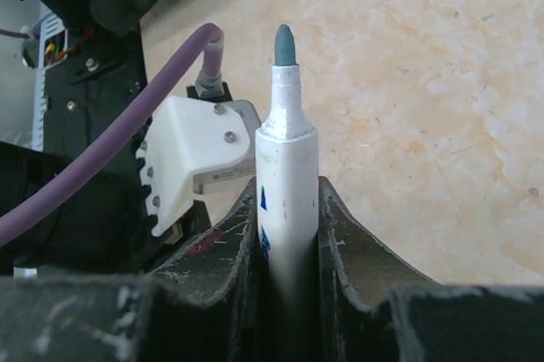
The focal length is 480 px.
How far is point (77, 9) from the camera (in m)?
0.52
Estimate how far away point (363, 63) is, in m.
0.41
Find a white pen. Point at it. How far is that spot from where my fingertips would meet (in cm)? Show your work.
Where the fingertips would meet: at (293, 188), depth ≈ 14.9 cm
White pen: at (287, 135), depth ≈ 8.9 cm
Forward = object depth - fingertip depth = 8.9 - 14.9 = -6.0 cm
Right of the fingertips ≈ 0.1 cm
Down from the fingertips ≈ -1.8 cm
Distance = √(forward² + right² + down²) = √((-6.0)² + 0.1² + (-1.8)²) = 6.3 cm
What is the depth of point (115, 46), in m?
0.52
